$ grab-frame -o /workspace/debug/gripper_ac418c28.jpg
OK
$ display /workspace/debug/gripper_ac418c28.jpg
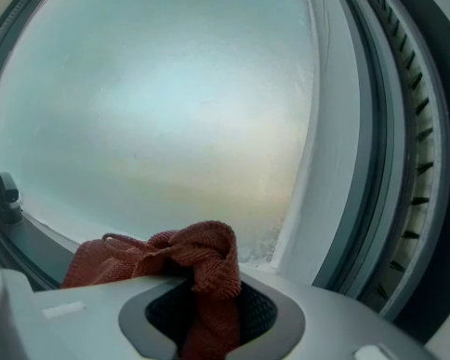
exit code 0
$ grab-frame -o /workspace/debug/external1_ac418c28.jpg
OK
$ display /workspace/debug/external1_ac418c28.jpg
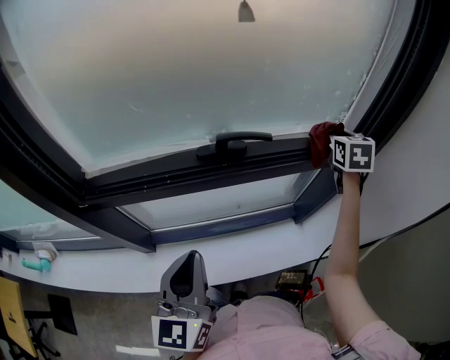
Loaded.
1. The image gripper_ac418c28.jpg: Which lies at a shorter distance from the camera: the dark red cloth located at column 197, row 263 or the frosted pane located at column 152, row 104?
The dark red cloth.
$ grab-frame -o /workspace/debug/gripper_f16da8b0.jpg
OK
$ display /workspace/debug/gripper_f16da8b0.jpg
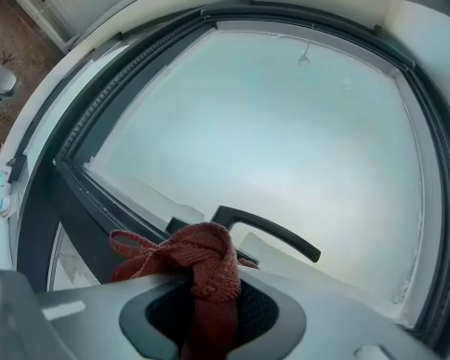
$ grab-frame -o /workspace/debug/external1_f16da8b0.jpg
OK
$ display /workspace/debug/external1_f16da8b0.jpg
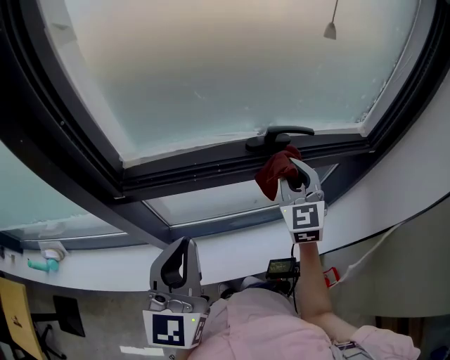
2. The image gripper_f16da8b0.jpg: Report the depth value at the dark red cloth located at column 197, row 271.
6.7 centimeters.
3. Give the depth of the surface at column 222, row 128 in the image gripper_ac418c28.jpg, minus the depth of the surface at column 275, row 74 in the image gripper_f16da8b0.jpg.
-19.3 centimeters.
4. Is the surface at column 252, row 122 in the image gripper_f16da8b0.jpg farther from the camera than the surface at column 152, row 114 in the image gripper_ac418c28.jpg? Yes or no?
Yes.
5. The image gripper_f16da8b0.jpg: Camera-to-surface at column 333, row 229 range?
16.5 centimeters.
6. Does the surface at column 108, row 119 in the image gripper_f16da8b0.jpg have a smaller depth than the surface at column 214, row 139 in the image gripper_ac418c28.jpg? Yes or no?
No.
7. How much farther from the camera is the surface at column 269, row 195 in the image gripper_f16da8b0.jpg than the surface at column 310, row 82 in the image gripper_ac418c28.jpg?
9.1 centimeters.
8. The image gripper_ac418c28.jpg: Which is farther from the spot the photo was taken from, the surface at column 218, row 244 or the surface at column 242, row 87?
The surface at column 242, row 87.
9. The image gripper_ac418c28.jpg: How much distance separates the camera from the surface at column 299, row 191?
10.5 centimeters.
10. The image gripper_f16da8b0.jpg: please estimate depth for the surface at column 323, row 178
19.3 centimeters.
